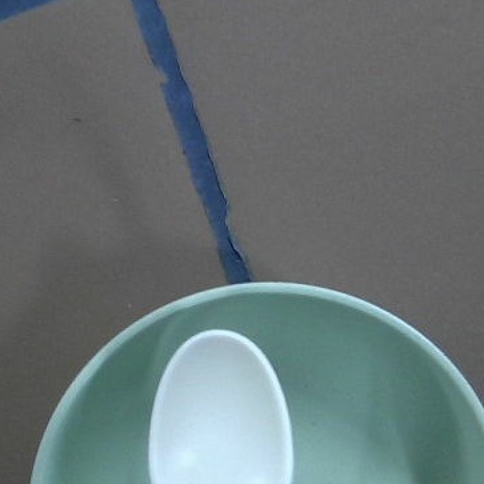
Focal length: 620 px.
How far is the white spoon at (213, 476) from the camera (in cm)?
15.8
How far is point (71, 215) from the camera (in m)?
0.226
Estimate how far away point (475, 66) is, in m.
0.222
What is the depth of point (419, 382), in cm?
19.5
